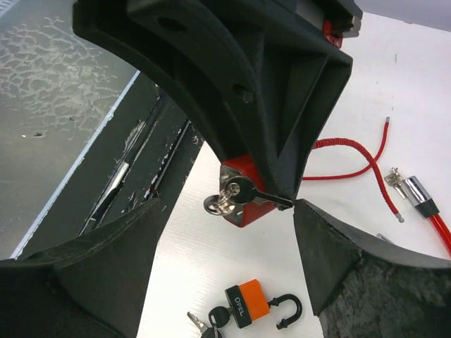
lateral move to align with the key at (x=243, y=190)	Right by 0.008m.
